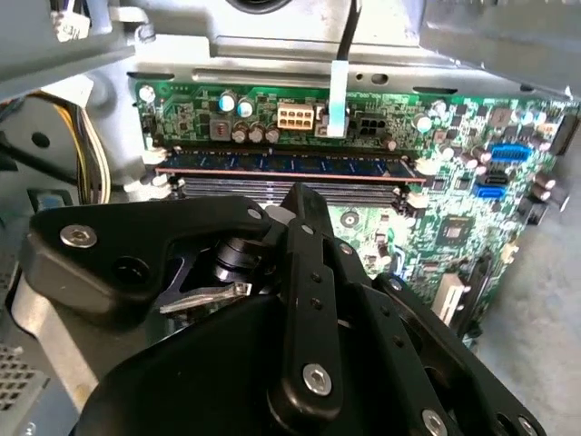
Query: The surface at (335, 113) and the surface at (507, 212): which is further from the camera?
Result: My answer is the surface at (507, 212).
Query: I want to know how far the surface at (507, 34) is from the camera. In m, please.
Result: I'd estimate 0.12 m.
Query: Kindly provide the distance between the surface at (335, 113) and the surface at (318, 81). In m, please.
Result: I get 0.03 m.
